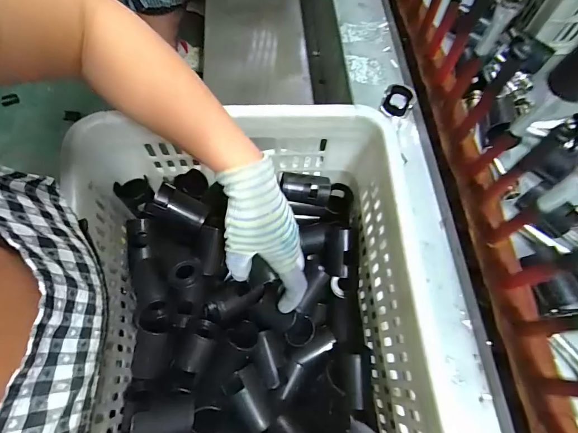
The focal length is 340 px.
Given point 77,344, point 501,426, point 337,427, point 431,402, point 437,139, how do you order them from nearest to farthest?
1. point 77,344
2. point 431,402
3. point 501,426
4. point 337,427
5. point 437,139

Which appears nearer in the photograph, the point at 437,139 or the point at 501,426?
the point at 501,426

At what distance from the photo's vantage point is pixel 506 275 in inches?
14.96

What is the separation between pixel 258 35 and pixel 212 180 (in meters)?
0.67

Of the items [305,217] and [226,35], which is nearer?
[305,217]

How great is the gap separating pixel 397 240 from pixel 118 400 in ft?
1.16

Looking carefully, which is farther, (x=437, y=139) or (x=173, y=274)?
(x=437, y=139)

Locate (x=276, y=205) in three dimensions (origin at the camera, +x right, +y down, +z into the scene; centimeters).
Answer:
(-1.2, -1.1, 34.0)

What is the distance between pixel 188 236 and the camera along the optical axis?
42.0cm

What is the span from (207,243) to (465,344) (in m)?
0.32

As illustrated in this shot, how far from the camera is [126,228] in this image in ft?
1.43

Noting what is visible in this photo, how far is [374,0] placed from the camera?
622 mm

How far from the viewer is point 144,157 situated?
0.42 meters

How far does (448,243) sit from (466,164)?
0.11 metres

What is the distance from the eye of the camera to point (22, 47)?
0.26 meters

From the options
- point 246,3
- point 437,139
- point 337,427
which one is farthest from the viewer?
point 246,3

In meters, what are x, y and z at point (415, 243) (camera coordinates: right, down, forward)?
(0.164, 0.035, 0.443)

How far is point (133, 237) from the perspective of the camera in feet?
1.44

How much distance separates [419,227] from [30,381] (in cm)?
41.7

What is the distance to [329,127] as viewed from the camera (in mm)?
397

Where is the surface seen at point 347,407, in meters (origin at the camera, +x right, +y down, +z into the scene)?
(0.072, 0.233, 0.416)

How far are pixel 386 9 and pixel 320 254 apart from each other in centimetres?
46.0

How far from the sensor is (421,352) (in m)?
0.31
